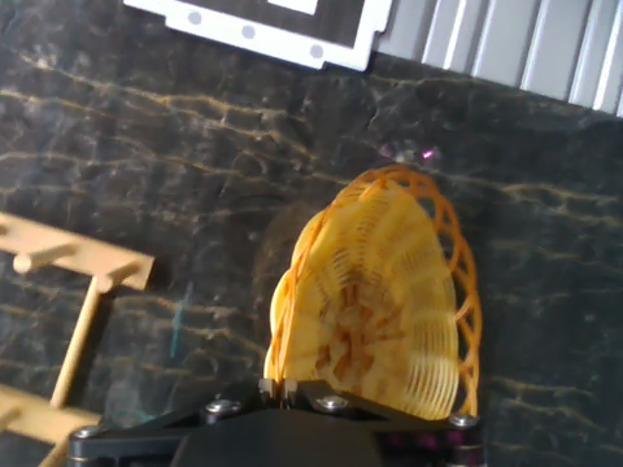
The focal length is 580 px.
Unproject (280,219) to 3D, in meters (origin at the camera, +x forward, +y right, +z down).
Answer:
(0.415, -0.022, -0.010)

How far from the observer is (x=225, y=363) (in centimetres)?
41.2

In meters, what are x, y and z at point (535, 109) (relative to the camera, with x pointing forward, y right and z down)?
(0.438, 0.164, -0.091)

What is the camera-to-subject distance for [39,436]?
1.267 ft

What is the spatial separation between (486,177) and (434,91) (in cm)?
7.3

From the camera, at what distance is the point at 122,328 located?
1.321ft

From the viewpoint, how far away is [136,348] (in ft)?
1.326

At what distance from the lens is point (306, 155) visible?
41.7 cm

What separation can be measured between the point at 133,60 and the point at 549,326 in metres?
0.355

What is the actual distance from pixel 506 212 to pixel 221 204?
0.208 metres

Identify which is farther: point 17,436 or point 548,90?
point 548,90

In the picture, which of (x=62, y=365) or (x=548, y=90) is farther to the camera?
(x=548, y=90)

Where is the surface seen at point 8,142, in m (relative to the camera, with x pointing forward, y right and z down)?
(0.390, -0.205, -0.062)

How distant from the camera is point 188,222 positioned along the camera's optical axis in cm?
40.7

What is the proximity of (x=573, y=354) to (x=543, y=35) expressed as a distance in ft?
0.778

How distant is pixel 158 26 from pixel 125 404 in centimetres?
26.2

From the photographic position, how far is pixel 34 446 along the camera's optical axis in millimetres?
396

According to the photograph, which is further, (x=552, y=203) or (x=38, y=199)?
(x=552, y=203)

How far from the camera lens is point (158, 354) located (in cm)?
40.6

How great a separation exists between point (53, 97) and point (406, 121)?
0.246 metres

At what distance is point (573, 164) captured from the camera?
443 millimetres
